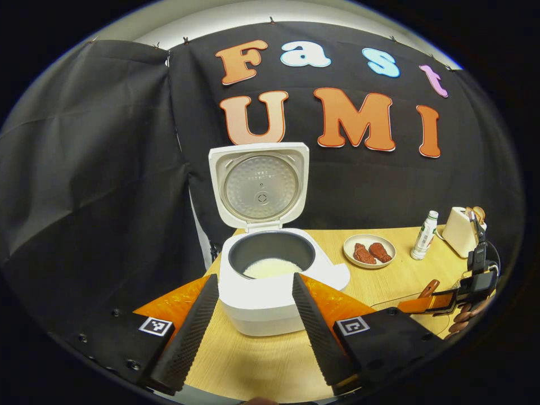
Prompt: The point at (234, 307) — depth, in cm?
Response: 22.0 cm.

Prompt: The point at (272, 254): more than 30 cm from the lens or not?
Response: Yep.

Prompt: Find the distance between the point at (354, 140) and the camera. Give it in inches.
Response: 25.3 in.

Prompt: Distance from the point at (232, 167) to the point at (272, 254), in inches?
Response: 11.8 in.

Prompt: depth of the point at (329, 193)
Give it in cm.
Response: 76.2 cm.

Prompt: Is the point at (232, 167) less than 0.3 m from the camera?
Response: Nope.

